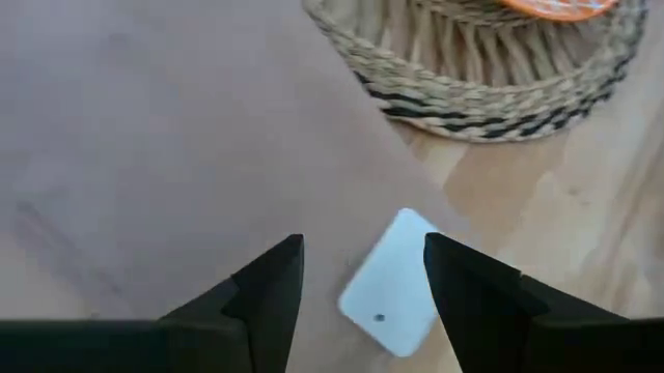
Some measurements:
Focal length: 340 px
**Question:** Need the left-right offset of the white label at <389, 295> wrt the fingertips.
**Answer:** About 13 mm to the right.

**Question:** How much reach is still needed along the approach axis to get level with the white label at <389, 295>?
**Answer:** Around 21 mm to go.

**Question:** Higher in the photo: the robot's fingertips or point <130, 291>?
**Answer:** In the photo, the robot's fingertips appear higher than point <130, 291>.

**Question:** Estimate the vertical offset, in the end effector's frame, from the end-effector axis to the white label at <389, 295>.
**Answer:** It's 35 mm down.

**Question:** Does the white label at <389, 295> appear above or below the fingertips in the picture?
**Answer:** In the picture, the white label at <389, 295> is below the fingertips.

